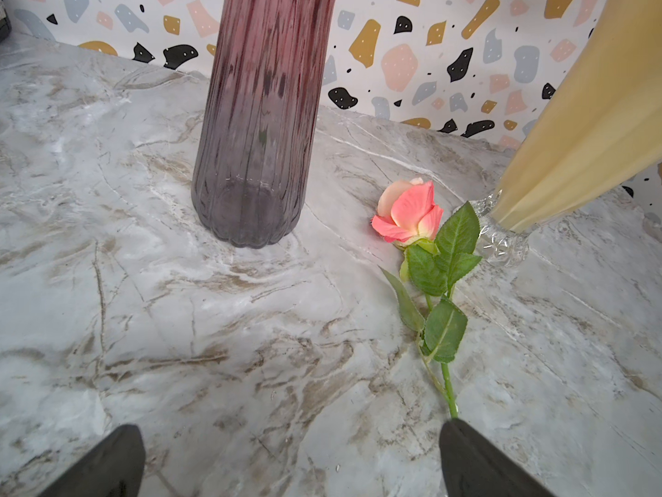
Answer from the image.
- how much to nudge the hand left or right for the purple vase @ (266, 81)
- left by 15 mm
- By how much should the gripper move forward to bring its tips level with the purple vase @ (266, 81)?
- approximately 156 mm
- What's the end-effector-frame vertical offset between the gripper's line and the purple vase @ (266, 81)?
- up by 95 mm
